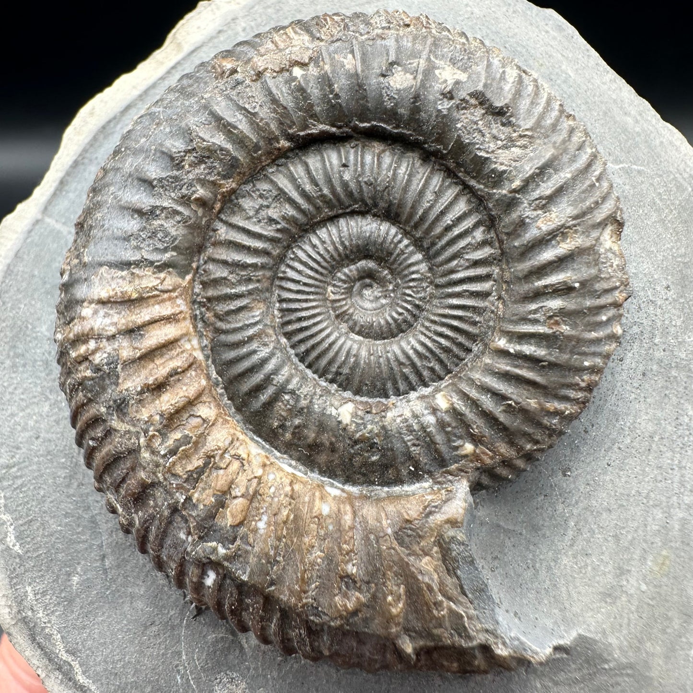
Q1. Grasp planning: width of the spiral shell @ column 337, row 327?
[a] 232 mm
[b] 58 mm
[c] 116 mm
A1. [b] 58 mm

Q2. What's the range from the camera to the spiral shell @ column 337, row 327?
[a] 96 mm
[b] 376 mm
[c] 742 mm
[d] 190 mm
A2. [a] 96 mm

